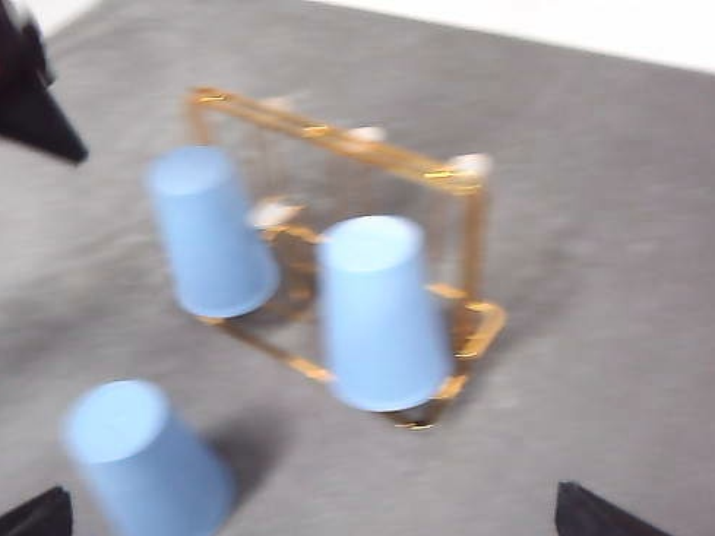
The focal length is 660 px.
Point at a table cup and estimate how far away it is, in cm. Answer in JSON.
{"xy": [149, 468], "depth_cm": 37.9}
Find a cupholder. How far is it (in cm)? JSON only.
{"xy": [462, 183], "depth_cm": 37.5}
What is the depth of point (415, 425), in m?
0.472
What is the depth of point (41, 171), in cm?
73.5
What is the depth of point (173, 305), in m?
0.581
